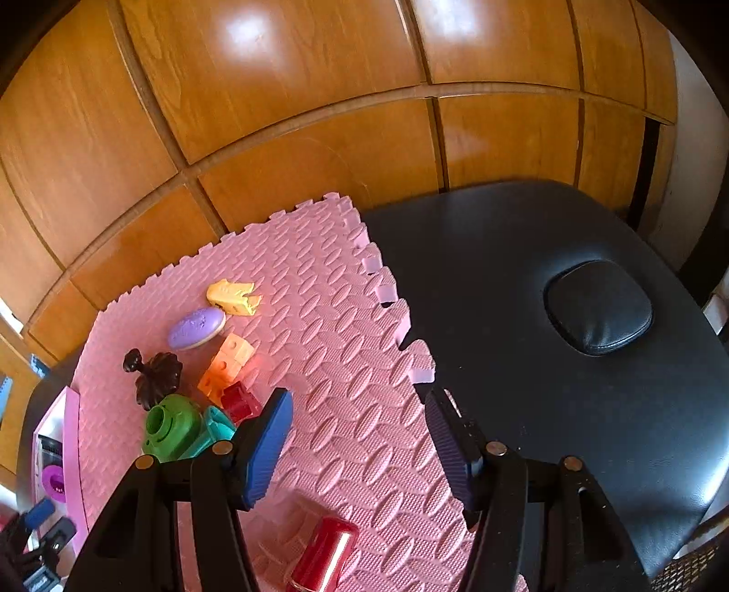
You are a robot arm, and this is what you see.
(1) Does the camera see the point at (495, 187) at a greater distance than the red cylinder seen at (326, 556)?
Solution: yep
(2) The red cylinder seen at (326, 556) and the point at (518, 339): distance in inches?
Solution: 8.6in
(3) Measure the straight-line distance from the point at (256, 143) to the point at (351, 445). Give it in inches.
Solution: 15.5in
(4) Quick one: the point at (256, 143) nearer the lens than the point at (351, 445)?
Solution: nope
